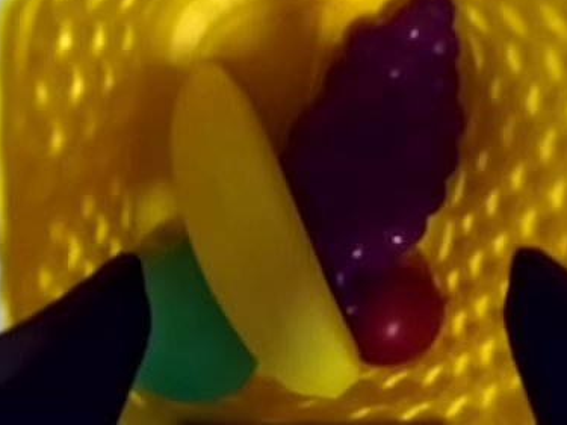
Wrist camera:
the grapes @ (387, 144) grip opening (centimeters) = 5.5
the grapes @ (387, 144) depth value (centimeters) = 20.5
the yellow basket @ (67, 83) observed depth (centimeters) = 15.3
